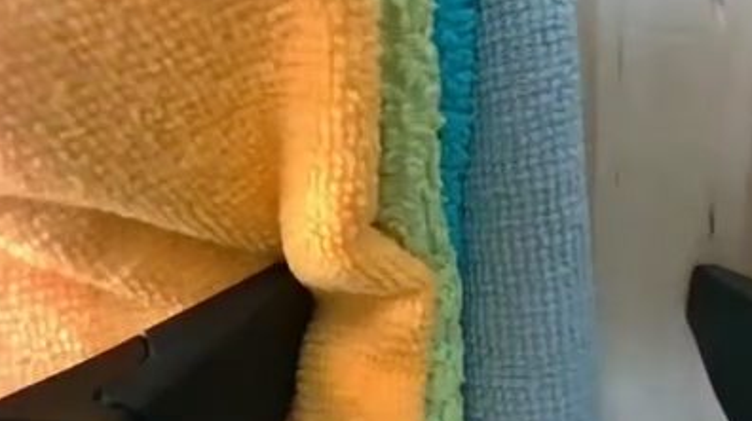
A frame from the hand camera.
From the hand camera, give the teal towel at pixel column 454, row 29's vertical offset from the gripper centerline. I need it in cm.
4.6 cm up

sideways and vertical correction to aim the gripper at the orange towel at pixel column 97, row 86 (cm)?
6.0 cm left and 3.9 cm up

Would you say the lime green towel at pixel column 401, row 65 is less than 8.2 cm from the gripper's fingertips?
yes

How should I move — left/right, up/down — so the gripper aims at the grey towel at pixel column 525, row 164 (cm)?
0.0 cm right and 2.5 cm up

